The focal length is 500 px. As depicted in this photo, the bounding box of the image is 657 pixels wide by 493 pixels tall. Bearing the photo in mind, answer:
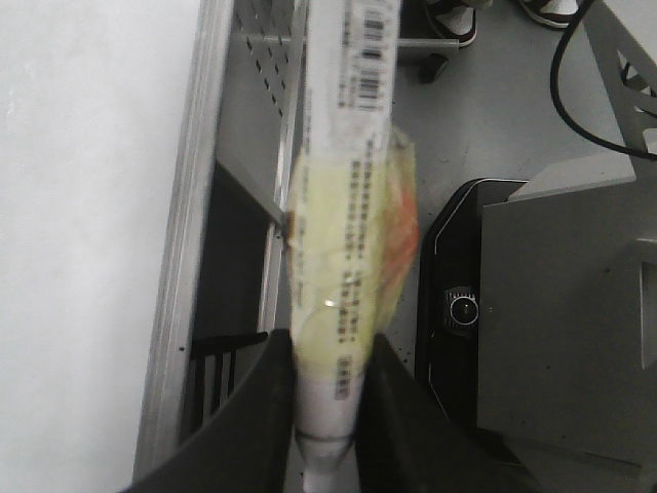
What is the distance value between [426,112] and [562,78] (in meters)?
0.303

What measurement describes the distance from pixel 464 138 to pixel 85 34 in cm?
97.8

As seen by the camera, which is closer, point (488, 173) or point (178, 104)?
point (178, 104)

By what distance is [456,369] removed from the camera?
87.9 cm

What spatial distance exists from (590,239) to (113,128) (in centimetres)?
52.3

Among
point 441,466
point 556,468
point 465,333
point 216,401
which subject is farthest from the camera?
point 465,333

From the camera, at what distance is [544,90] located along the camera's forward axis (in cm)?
112.2

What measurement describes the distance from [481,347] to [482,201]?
27.0 centimetres

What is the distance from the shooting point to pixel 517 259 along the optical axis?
73.6 cm

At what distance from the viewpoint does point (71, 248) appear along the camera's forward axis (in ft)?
0.735

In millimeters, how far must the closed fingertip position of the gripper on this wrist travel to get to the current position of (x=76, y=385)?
156

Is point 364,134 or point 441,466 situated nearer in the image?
point 441,466

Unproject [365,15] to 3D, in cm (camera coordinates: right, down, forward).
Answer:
(0.6, -3.4, 8.4)

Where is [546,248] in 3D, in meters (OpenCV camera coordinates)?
(0.283, 0.029, 0.663)

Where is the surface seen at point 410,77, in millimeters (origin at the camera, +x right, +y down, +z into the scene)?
(184, -338, 1156)

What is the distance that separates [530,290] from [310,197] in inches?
26.36

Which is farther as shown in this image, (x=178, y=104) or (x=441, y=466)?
(x=178, y=104)

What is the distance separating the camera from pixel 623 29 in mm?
369

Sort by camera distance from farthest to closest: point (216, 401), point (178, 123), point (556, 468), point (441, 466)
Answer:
point (556, 468) → point (216, 401) → point (178, 123) → point (441, 466)

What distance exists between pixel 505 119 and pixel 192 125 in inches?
38.58

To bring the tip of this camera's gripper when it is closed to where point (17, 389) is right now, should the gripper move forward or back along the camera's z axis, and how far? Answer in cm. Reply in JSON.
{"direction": "forward", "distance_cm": 9.0}

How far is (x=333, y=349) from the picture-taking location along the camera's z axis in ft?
0.319

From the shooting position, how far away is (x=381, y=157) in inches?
3.56

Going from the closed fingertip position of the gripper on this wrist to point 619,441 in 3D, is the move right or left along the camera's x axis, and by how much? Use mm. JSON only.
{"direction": "right", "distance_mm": 287}

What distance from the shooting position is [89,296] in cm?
22.8

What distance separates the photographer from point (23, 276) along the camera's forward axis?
210mm

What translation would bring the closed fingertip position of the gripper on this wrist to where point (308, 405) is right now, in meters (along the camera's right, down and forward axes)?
(-0.004, 0.002, -0.016)
